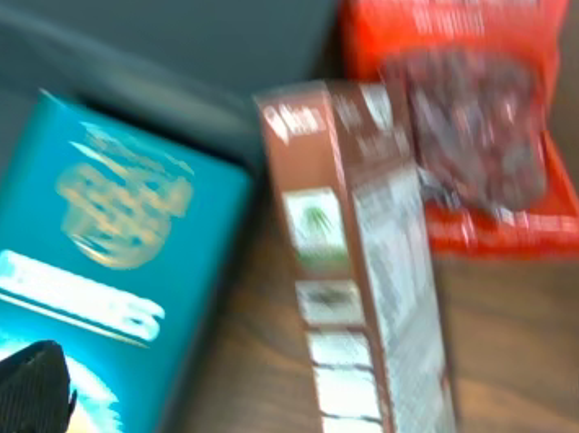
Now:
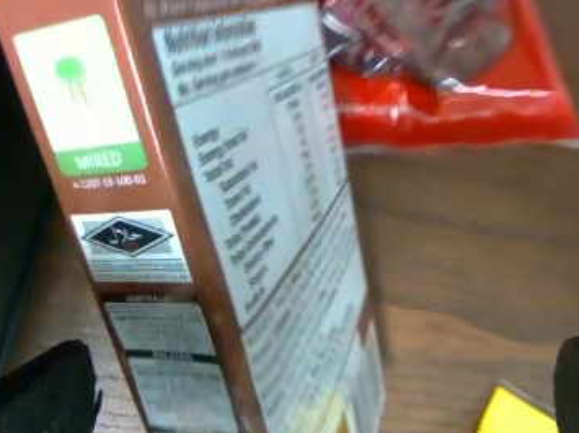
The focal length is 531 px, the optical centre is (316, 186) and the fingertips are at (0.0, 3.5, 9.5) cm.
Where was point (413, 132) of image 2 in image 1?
[478, 248]
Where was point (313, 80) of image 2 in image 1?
[416, 216]
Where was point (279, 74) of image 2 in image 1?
[402, 213]
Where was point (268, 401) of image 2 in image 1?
[392, 400]
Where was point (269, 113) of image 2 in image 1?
[397, 236]
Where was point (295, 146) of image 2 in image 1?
[407, 256]
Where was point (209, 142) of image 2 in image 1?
[371, 250]
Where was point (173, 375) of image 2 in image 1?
[343, 375]
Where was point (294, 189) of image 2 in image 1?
[407, 280]
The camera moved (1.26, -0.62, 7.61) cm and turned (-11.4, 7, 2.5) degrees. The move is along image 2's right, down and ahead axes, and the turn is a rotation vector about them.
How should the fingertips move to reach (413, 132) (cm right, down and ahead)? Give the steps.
In image 1: (478, 248)
Lens distortion: small
With the camera's turn undone = (478, 248) rotated by (11.4, -7, -2.5) degrees = (409, 136)
Disparity in x = 409 - 413 = -4 px, too small to triangulate
Estimated depth ~ 15.2 cm
Right of the camera = (x - centre x) * depth / focal length = (413 - 316) * 15.2 / 531 = 2.8 cm
Down from the camera = (y - centre y) * depth / focal length = (132 - 186) * 15.2 / 531 = -1.5 cm
From the fingertips = (right, down, depth) - fingertips = (2.8, -1.5, 15.2) - (0.0, 3.5, 9.5) = (2.8, -5.0, 5.7) cm
Between the fingers? no
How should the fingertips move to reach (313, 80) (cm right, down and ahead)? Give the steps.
In image 1: (416, 216)
Lens distortion: small
With the camera's turn undone = (416, 216) rotated by (11.4, -7, -2.5) degrees = (349, 107)
Disparity in x = 349 - 313 = 36 px
Pixels from centre = 349 - 316 = 33 px
Depth = (focal length * move right - pixels from centre * move ahead) / disparity = (531 * 1.26 - 33 * 7.61) / 36 = (669.06 - 251.13) / 36 = 417.93 / 36 = 11.6 cm
Right of the camera = (x - centre x) * depth / focal length = (313 - 316) * 11.6 / 531 = -0.1 cm
Down from the camera = (y - centre y) * depth / focal length = (80 - 186) * 11.6 / 531 = -2.3 cm
From the fingertips = (right, down, depth) - fingertips = (-0.1, -2.3, 11.6) - (0.0, 3.5, 9.5) = (-0.1, -5.8, 2.1) cm
Between the fingers? no
